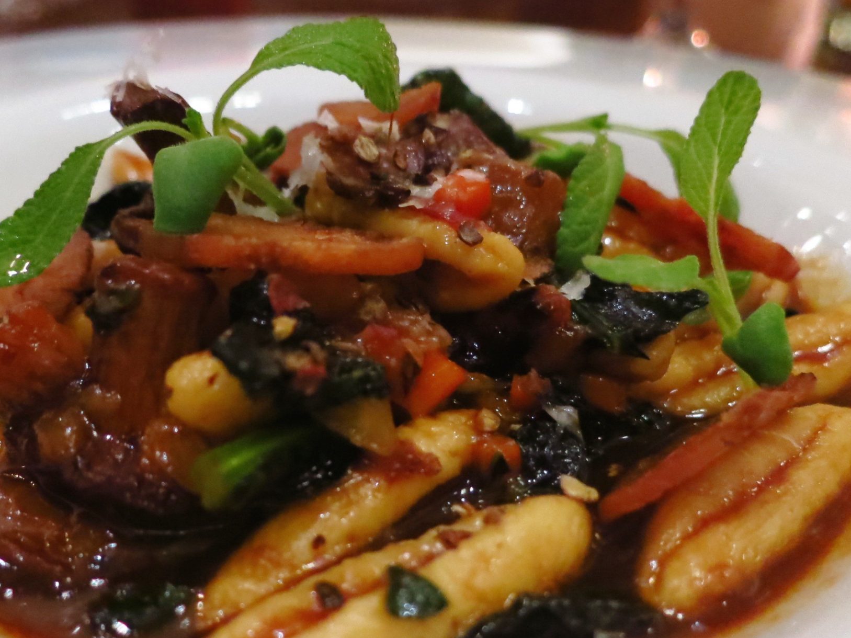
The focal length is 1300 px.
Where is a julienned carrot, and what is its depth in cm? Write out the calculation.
Location: (707, 447)
Edges: (603, 516), (812, 375)
Apparent size = sqrt((812 - 603)**2 + (516 - 375)**2) = 252 px
True size ~ 3.5 cm
Distance = focal length * true size / apparent size = 1300 * 3.5 / 252 = 18.1 cm
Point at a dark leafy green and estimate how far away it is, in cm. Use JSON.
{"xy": [548, 634], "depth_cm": 16.6}
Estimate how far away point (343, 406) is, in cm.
17.5
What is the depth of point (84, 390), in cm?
18.4
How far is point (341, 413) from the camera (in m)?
0.176
